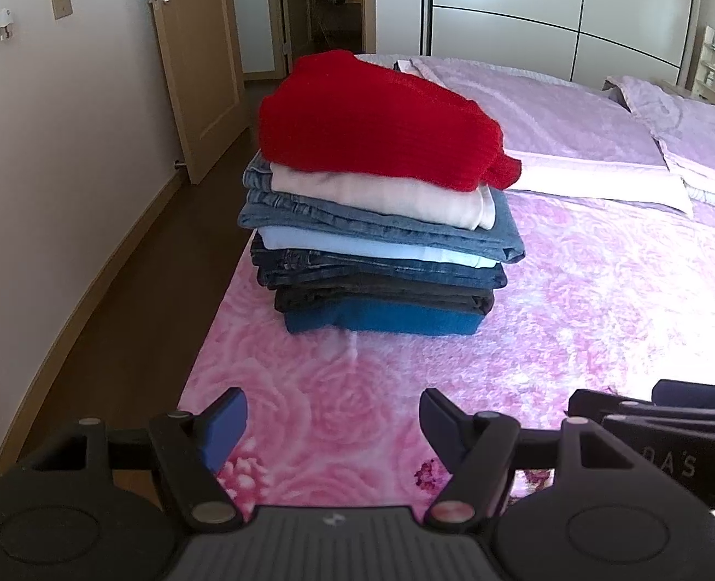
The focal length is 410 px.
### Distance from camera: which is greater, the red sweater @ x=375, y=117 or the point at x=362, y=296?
the point at x=362, y=296

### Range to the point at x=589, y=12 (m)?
1.679 metres

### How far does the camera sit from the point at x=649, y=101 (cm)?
91.2 centimetres

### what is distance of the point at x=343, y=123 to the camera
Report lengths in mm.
384 millimetres

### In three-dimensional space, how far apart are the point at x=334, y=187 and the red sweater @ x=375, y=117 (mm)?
82 millimetres

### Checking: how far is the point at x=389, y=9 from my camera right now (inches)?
72.2 inches

